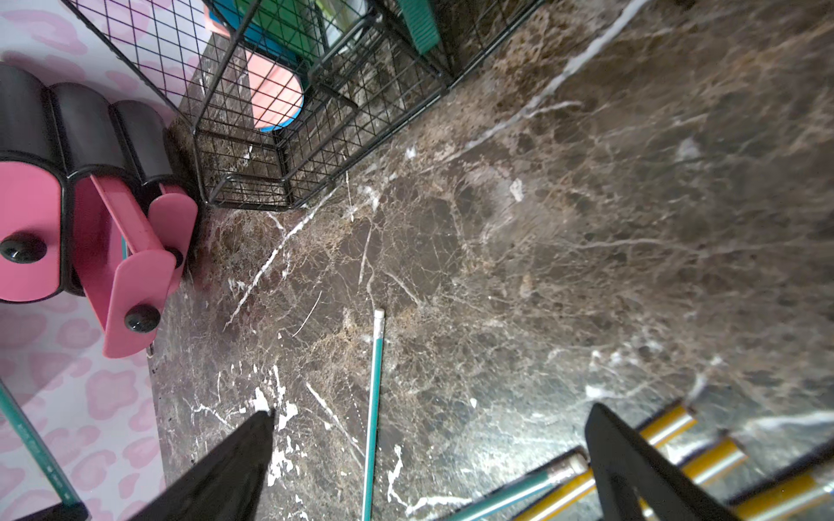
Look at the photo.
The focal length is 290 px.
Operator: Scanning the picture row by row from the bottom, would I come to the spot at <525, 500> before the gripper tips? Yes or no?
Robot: yes
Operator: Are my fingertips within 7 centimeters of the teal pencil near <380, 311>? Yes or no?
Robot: no
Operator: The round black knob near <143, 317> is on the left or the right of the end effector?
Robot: left
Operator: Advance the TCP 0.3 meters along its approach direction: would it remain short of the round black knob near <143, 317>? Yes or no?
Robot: no
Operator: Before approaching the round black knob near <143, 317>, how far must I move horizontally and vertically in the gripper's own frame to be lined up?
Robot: left 30.9 centimeters; down 11.1 centimeters
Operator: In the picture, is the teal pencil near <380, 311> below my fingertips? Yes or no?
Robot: no
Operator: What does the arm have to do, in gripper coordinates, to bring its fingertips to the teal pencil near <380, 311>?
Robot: left 2.9 centimeters; down 3.9 centimeters; forward 11.5 centimeters
